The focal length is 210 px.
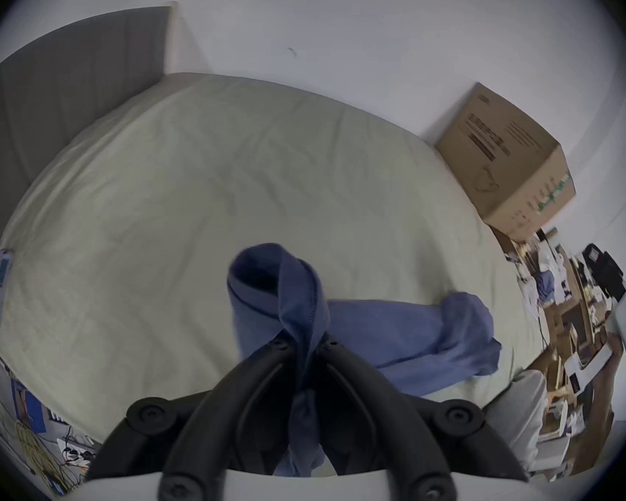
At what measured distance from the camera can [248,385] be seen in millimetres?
62

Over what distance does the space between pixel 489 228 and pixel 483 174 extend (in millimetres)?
241

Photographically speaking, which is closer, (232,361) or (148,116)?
(232,361)

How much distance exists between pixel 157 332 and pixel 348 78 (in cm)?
111.0

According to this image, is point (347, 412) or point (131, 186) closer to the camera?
point (347, 412)

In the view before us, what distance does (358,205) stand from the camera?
431 millimetres

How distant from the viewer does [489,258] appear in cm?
55.3

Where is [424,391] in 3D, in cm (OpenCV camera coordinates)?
(16.7, 21.3, 24.3)

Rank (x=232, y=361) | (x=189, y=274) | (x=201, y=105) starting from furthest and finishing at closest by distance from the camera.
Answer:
(x=201, y=105) > (x=189, y=274) > (x=232, y=361)

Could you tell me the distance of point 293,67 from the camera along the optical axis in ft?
2.317

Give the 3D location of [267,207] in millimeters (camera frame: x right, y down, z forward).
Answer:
(-77, -73, 348)

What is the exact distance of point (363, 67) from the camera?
697mm

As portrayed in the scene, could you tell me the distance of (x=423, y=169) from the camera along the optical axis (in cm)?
69.5

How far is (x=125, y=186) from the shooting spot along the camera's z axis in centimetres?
27.0

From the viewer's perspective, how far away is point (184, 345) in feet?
0.665

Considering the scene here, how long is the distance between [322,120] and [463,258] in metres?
0.610

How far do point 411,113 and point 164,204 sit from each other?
116.8cm

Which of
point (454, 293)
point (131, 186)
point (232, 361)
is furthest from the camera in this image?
point (454, 293)

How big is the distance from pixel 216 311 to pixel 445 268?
470 millimetres

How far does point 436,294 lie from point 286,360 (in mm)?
395

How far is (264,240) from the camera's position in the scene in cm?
31.4

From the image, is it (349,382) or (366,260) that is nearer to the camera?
(349,382)

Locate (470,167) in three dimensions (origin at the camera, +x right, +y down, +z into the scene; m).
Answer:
(0.755, -0.381, 0.767)
